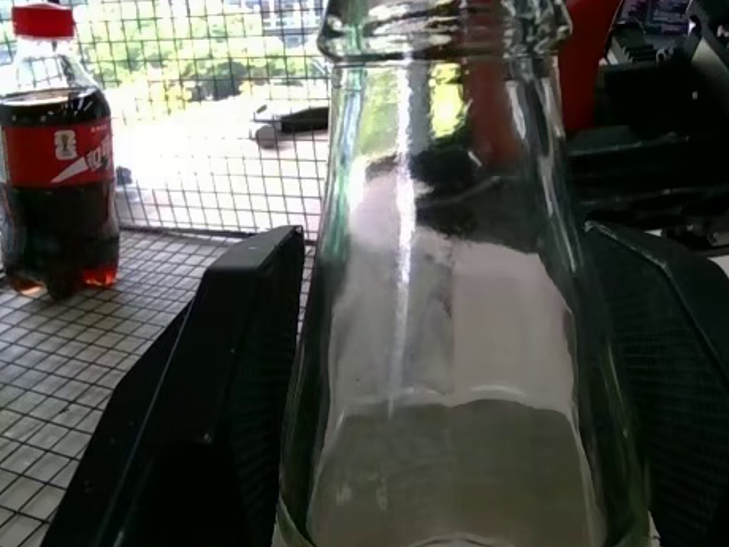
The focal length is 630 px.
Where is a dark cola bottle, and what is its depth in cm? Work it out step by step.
Position in the image: (48, 113)
Opposite edges: (37, 3), (67, 295)
Apparent size = √((67 - 37)² + (295 - 3)²) = 294 px
True size ≈ 16.3 cm
Depth = focal length · true size / apparent size = 630 · 16.3 / 294 = 34.9 cm
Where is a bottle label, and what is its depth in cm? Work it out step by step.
Position in the image: (45, 154)
Opposite edges: (50, 125), (53, 186)
Apparent size = √((53 - 50)² + (186 - 125)²) = 61 px
True size ≈ 3.3 cm
Depth = focal length · true size / apparent size = 630 · 3.3 / 61 = 34.1 cm
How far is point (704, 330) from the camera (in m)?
0.065
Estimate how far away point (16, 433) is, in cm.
25.3
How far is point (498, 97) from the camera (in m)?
0.076
